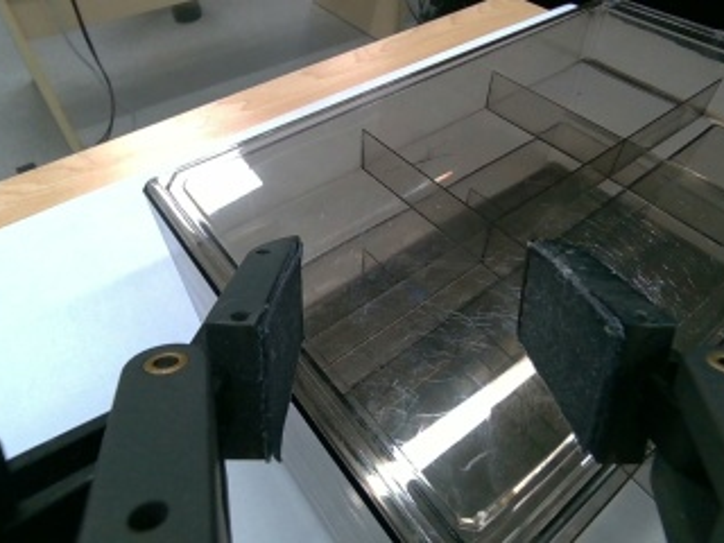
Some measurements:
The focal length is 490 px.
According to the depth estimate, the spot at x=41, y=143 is 1.50m from the camera.
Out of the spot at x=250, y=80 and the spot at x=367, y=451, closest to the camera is the spot at x=367, y=451.
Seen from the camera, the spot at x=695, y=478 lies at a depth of 0.06m.
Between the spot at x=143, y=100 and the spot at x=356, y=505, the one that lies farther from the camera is the spot at x=143, y=100.
